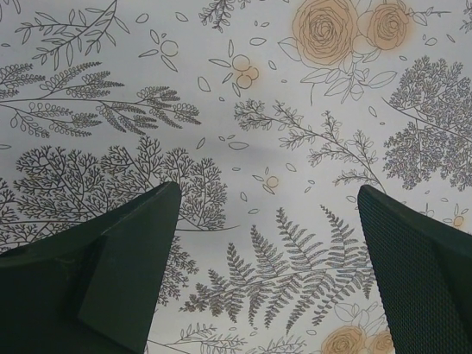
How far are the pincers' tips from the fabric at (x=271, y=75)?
Roughly 6.9 cm.
